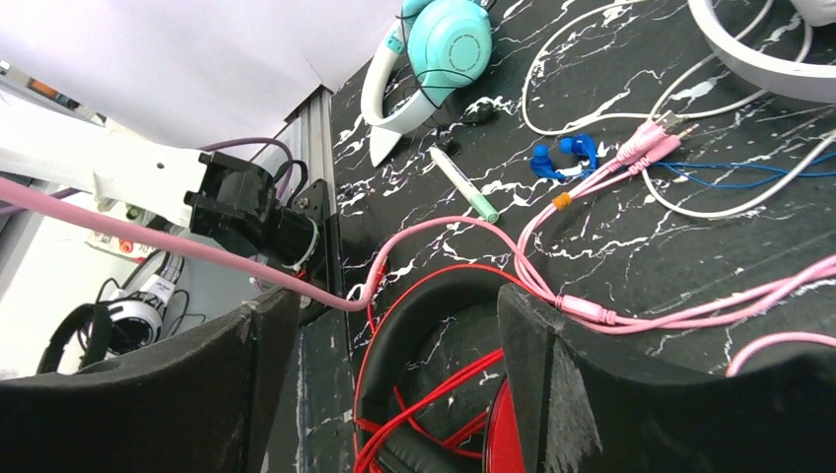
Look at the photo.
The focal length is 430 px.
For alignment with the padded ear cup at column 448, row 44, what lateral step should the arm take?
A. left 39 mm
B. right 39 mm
B
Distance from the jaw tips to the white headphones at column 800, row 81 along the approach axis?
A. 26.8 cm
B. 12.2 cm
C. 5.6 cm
B
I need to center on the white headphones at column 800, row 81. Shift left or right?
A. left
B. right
B
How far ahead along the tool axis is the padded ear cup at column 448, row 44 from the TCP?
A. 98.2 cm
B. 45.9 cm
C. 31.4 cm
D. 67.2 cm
C
